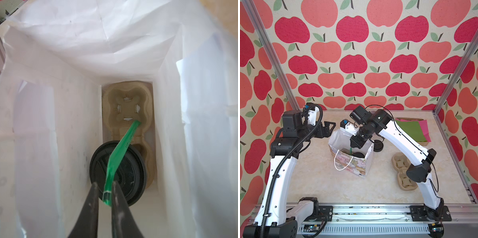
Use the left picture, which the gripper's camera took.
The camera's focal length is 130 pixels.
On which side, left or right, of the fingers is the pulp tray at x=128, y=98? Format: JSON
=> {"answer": "right"}
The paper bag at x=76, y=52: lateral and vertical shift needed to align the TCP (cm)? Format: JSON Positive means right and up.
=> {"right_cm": -2.4, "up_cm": 7.9}
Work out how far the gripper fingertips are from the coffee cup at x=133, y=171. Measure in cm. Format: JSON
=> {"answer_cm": 10.2}
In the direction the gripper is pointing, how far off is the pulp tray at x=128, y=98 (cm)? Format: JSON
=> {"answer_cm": 22.3}
